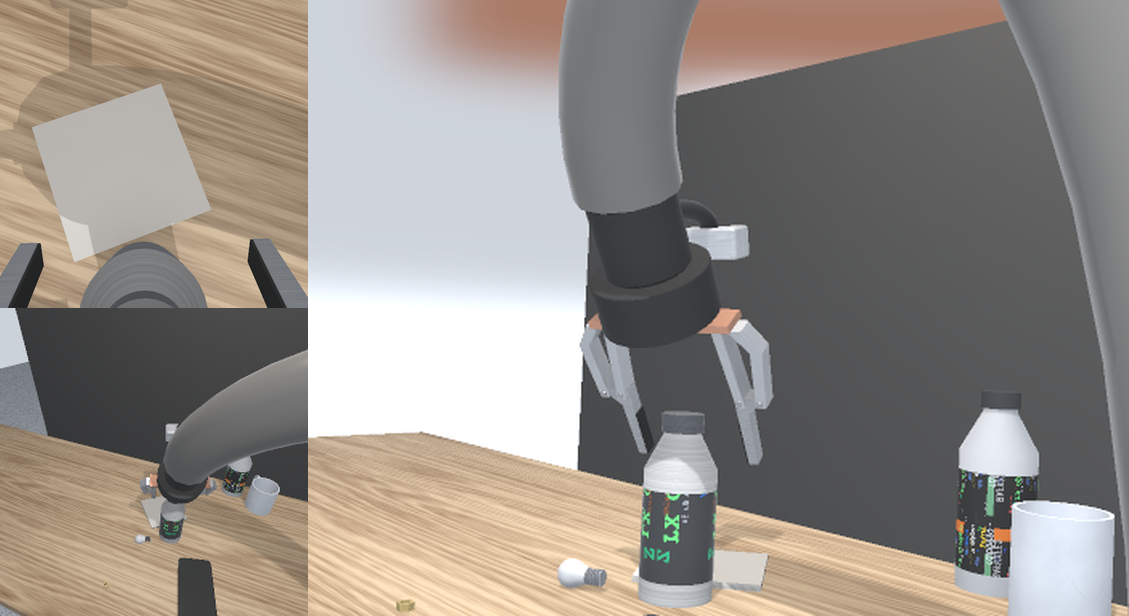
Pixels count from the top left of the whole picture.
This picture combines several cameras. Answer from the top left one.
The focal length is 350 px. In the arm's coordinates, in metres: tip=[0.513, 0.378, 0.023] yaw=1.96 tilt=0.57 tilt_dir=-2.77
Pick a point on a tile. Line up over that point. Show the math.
Tile: pixel (119, 171)
Spot straight below the gripper: (145, 250)
Error right in the image ≈ -0.016 m
Error up in the image ≈ 0.047 m
Image right, in the arm's axes = (cos(yaw), sin(yaw)) = (cos(1.96), sin(1.96)) = (-0.379, 0.925)
Image up, in the arm's axes = (-sin(yaw), cos(yaw)) = (-0.925, -0.379)
Move = error right × image right + error up × image up = -0.016 × (-0.379, 0.925) + 0.047 × (-0.925, -0.379) = (-0.037, -0.033) m
New position = tip + move = (0.513, 0.378) + (-0.037, -0.033) = (0.476, 0.345) m
Length of the move = √((-0.037)² + (-0.033)²) = 0.050 m
Already lined up (within 0.02 m)? 0.050 ≥ 0.02, so no
